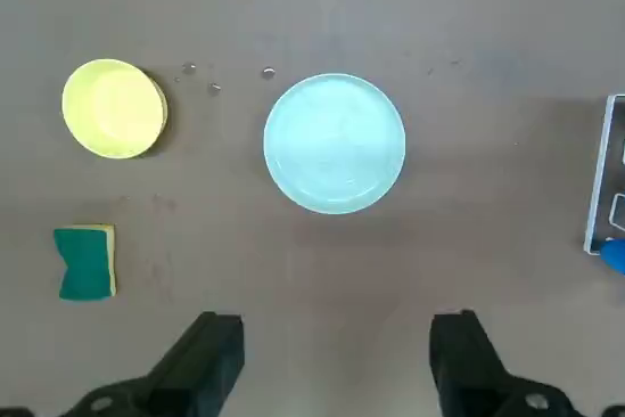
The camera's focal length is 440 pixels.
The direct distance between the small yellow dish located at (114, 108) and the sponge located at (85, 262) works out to 21.6 centimetres.
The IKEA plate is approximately 18.4 centimetres in width.
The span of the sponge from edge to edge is 6.7 centimetres.
